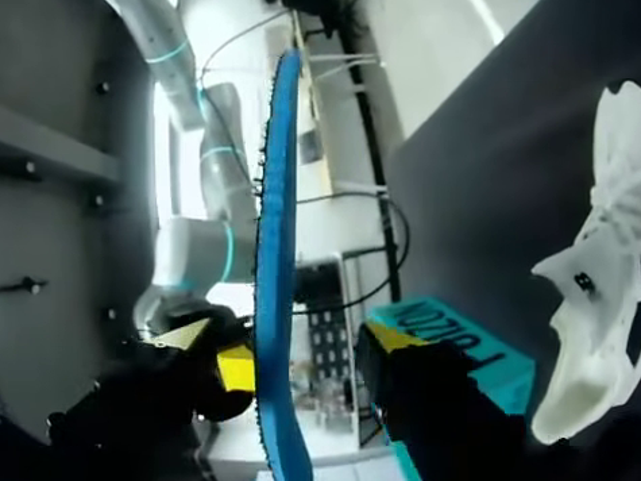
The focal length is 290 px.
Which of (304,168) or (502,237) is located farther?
(304,168)

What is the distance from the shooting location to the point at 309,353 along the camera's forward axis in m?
2.789

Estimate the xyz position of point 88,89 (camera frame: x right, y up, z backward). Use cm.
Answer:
(-262.5, 168.6, -209.9)

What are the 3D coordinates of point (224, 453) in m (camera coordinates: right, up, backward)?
(-1.075, -2.674, -2.658)

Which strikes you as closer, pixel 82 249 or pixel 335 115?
pixel 82 249

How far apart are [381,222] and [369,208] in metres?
0.205

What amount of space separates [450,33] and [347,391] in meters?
3.338

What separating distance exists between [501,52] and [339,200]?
113.12 inches

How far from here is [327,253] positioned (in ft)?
10.194

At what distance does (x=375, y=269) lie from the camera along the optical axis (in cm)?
318.0

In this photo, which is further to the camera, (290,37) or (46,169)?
(290,37)

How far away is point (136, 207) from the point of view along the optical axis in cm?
271.4

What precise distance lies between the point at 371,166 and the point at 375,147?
237mm

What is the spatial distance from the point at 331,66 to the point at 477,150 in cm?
320.1

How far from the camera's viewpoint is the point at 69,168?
1.721 m

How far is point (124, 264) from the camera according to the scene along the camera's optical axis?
274.9 centimetres

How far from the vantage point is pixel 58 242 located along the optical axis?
1.805 metres

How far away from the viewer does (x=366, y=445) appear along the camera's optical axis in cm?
269.0

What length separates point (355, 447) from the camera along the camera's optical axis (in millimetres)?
2693

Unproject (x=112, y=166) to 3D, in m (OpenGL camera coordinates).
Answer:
(-2.237, 0.764, -2.412)

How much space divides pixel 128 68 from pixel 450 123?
4.136m

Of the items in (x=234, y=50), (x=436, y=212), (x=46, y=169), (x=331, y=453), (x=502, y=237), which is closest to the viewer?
(x=502, y=237)

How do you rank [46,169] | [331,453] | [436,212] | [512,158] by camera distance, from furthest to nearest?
[331,453]
[46,169]
[436,212]
[512,158]
